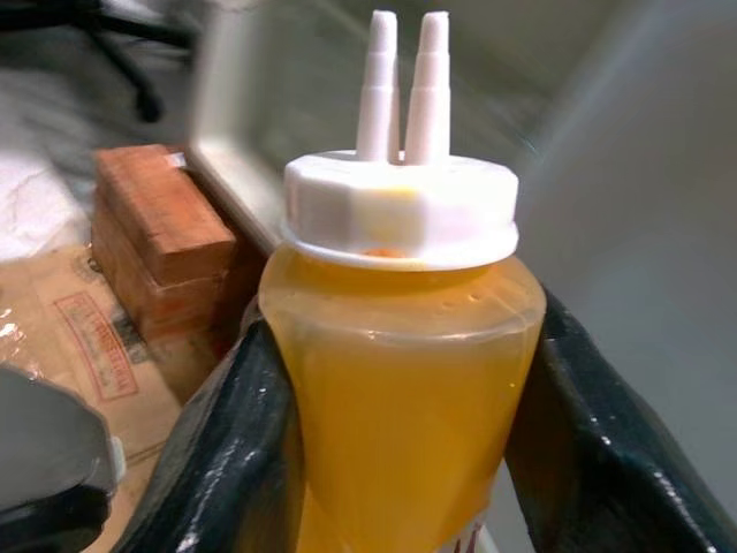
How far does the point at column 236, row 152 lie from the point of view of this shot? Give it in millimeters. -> 635
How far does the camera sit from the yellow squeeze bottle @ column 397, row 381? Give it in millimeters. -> 61
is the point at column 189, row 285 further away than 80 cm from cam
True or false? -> false
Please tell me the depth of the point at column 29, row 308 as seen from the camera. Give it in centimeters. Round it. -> 64
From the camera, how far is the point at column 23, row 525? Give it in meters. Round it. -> 0.22
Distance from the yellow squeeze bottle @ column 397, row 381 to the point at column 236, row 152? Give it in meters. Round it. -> 0.63
